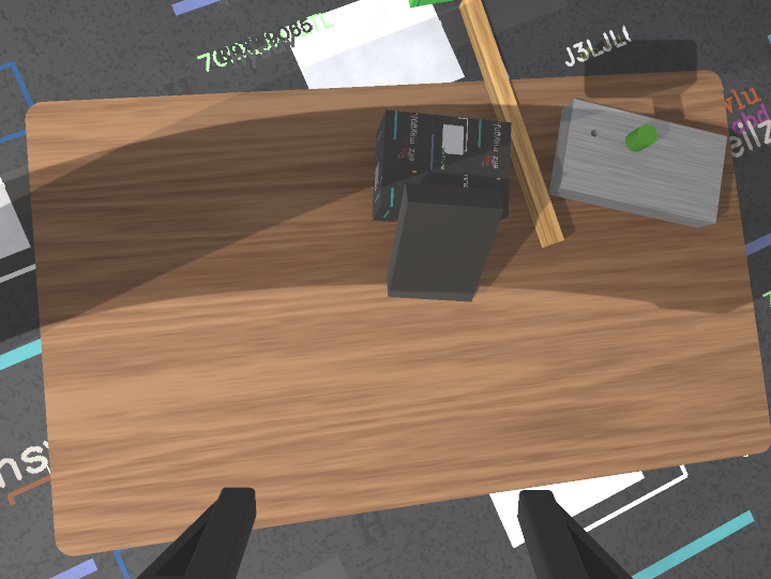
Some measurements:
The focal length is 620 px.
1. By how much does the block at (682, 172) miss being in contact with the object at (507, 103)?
about 0.6 cm
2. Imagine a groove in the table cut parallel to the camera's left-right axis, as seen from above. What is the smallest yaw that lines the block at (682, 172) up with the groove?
about 10 deg
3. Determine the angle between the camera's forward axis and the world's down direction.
about 9 deg
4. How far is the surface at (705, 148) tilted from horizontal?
about 0 deg
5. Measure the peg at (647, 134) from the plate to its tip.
about 1.6 cm
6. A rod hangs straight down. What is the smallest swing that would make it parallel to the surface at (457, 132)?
about 90 deg
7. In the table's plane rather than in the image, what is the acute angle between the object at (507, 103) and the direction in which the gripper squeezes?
about 71 deg
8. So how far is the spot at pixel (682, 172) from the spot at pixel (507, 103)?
about 13.9 cm
